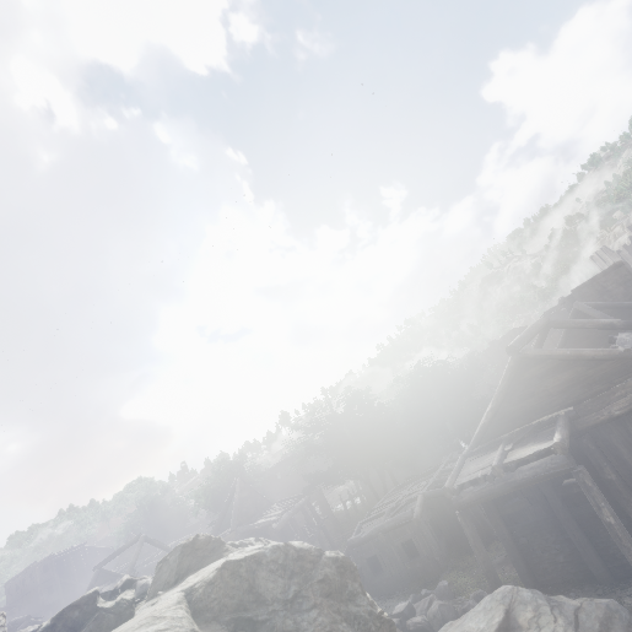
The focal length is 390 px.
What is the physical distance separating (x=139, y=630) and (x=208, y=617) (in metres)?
0.99

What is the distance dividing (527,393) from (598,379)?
2.33 metres

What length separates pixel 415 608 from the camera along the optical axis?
15402 millimetres

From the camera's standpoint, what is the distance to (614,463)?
13.3m

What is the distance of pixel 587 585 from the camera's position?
13.7m

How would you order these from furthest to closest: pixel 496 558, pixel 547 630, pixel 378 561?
pixel 378 561 → pixel 496 558 → pixel 547 630

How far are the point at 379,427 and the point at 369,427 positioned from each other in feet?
3.25

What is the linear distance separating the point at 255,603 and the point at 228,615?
1.52 ft

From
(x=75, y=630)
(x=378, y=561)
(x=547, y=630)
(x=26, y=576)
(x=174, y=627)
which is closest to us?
(x=174, y=627)

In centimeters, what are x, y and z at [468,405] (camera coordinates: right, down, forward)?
(1336, 788, 3502)

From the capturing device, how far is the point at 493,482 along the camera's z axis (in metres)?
13.9

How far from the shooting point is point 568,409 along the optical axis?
1418 cm

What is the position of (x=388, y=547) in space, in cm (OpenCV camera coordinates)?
(386, 1240, 2165)

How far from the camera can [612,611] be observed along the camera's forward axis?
10571 mm

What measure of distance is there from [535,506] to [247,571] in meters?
12.9

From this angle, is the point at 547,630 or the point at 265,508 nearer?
the point at 547,630

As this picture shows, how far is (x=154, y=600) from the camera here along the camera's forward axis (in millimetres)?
7061

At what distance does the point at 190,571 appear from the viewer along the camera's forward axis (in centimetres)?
746

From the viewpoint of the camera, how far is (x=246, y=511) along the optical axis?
3037cm

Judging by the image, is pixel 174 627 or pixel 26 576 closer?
pixel 174 627

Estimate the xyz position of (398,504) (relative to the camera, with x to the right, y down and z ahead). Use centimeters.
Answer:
(482, 1111, 2367)

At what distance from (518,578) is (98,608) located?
16.3 metres

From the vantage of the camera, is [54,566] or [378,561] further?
[54,566]
